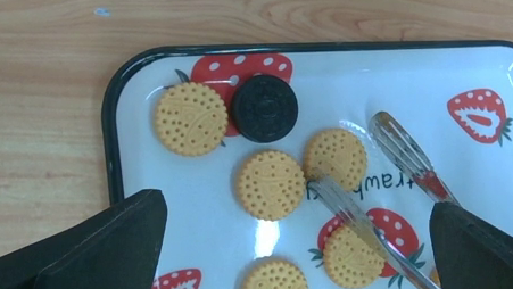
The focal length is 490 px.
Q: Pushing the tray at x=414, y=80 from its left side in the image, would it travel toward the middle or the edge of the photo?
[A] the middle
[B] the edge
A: [B] the edge
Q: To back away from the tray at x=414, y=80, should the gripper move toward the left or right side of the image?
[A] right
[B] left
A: [B] left
